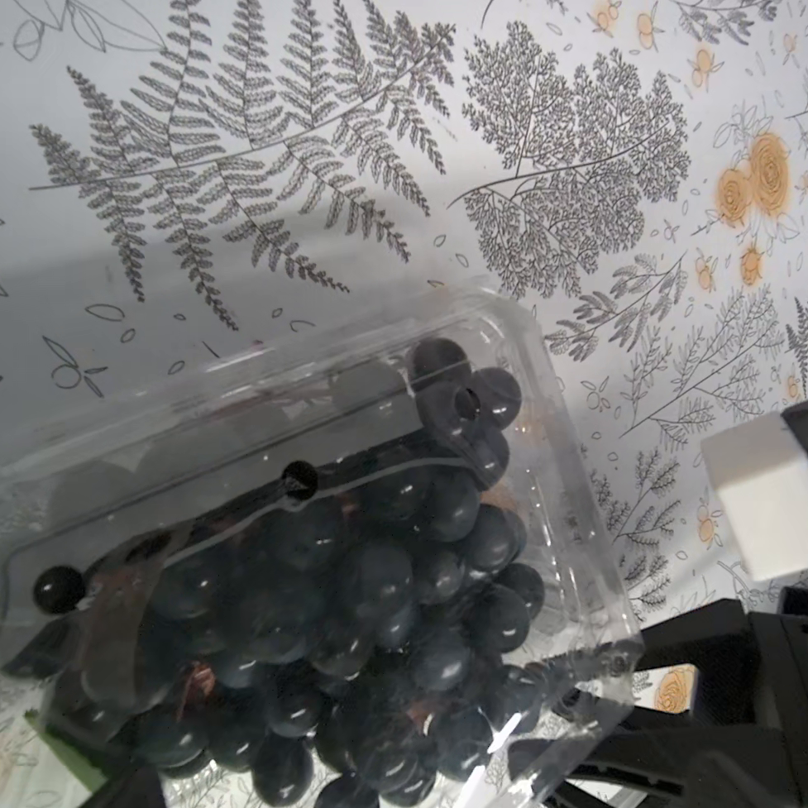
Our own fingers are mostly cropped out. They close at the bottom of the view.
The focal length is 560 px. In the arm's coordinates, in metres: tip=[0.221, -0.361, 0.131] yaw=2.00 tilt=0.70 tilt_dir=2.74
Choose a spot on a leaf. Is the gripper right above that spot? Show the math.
Leaf: pixel (48, 7)
Where the gripper would land: (245, 618)
Gap right in the picture ≈ -0.054 m
Gap up in the picture ≈ 0.169 m
Picture right, in the arm's axes = (cos(yaw), sin(yaw)) = (cos(2.00), sin(2.00)) = (-0.416, 0.909)
Picture up, in the arm's axes = (-sin(yaw), cos(yaw)) = (-0.909, -0.416)
Move = gap right · picture right + gap up · picture up = -0.054 · (-0.416, 0.909) + 0.169 · (-0.909, -0.416) = (-0.131, -0.119) m
Target = tip + move = (0.221, -0.361) + (-0.131, -0.119) = (0.090, -0.480) m
Distance to move = √((-0.131)² + (-0.119)²) = 0.177 m
Lined up (within 0.02 m)? 0.177 ≥ 0.02, so no
